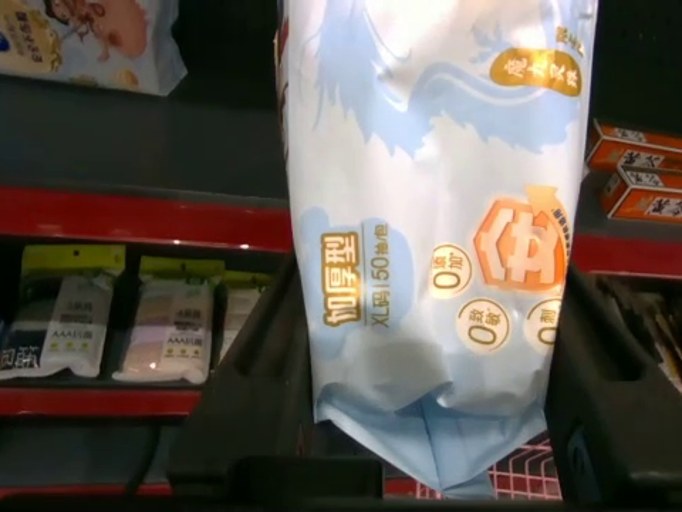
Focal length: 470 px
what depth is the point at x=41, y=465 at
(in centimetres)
98.3 centimetres
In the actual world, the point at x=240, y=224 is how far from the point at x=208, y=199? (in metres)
0.034 metres
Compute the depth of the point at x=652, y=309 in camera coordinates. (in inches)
37.3 inches
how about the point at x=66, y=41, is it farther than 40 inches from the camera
No
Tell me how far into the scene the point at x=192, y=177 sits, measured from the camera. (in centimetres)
42.9 centimetres
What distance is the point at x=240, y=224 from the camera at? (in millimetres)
417 millimetres
